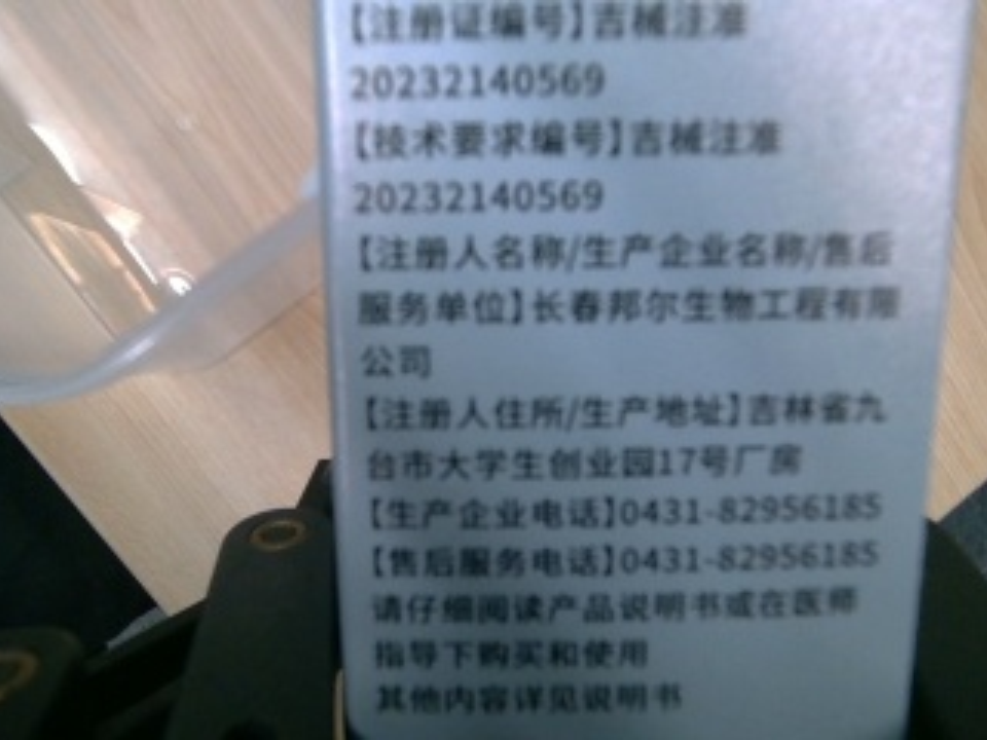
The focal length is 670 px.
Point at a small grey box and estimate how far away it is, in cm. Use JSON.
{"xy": [636, 356], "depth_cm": 5.5}
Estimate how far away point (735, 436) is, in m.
0.056
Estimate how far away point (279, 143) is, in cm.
24.1
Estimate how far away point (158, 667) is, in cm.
7.4
